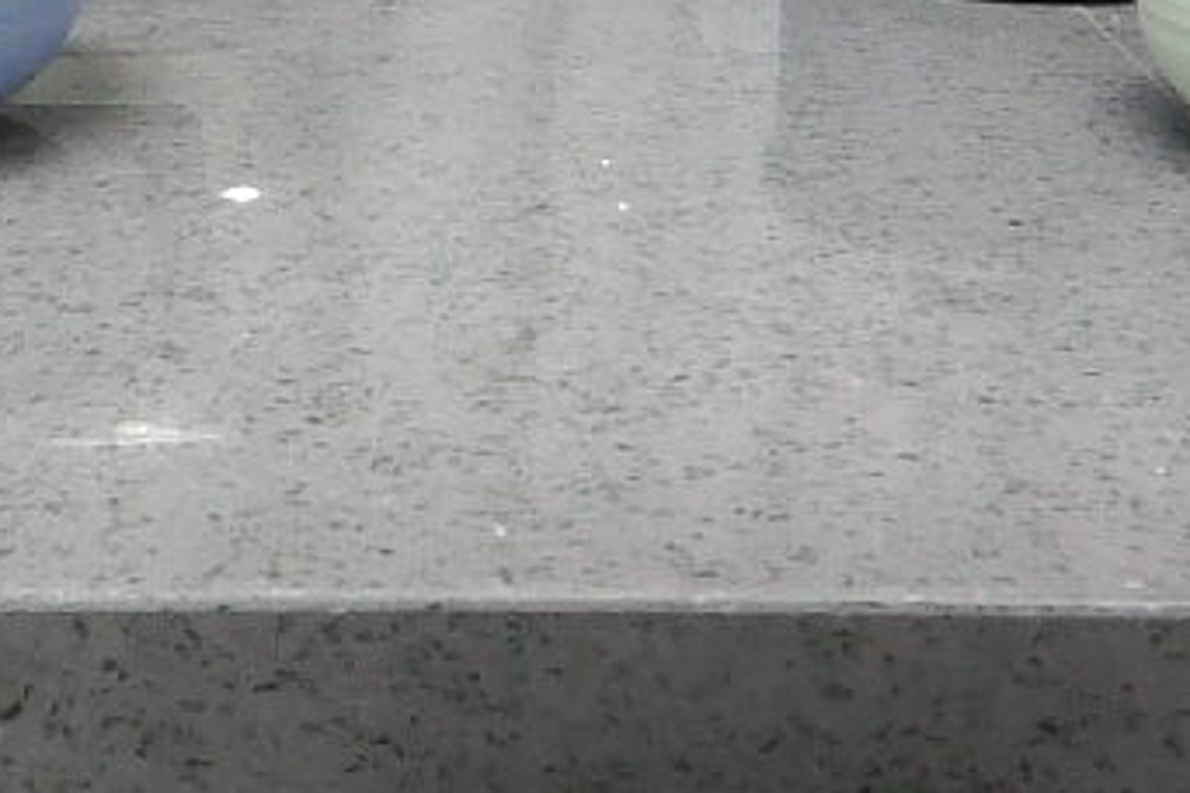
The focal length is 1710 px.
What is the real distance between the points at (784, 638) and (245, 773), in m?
0.083
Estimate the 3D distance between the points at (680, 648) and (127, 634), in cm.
7.9
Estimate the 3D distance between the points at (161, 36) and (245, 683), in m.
0.381
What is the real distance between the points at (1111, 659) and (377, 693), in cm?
10.6
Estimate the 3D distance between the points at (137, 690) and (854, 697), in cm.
10.4
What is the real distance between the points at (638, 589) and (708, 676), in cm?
1.7
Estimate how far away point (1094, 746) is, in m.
0.253
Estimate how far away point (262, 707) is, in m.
0.250
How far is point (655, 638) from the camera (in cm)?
24.5
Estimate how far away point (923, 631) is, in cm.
24.5
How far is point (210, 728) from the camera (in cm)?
25.2
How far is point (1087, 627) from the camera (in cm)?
24.5
